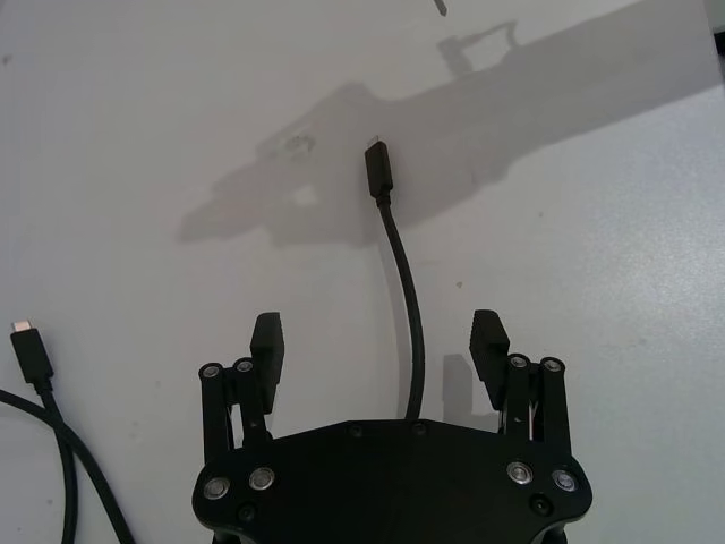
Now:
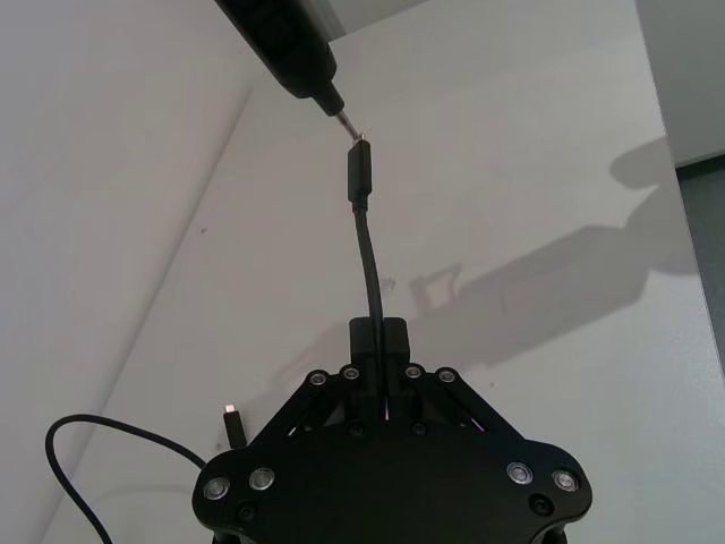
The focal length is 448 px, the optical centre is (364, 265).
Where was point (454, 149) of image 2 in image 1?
out of view
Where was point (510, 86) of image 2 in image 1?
out of view
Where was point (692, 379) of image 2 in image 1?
[694, 265]
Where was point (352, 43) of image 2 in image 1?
out of view
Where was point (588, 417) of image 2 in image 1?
[576, 314]
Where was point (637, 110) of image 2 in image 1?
out of view
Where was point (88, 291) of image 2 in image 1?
out of view
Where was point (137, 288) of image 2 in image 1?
out of view
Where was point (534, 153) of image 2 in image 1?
out of view
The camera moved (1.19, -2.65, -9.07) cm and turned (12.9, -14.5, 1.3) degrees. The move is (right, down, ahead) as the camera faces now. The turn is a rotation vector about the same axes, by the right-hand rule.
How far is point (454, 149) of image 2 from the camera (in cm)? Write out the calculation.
Same point in image 1: out of view, so can't triangulate
Estimated depth ≈ 44.9 cm
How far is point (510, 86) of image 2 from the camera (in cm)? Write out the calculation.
Same point in image 1: out of view, so can't triangulate
Estimated depth ≈ 49.2 cm
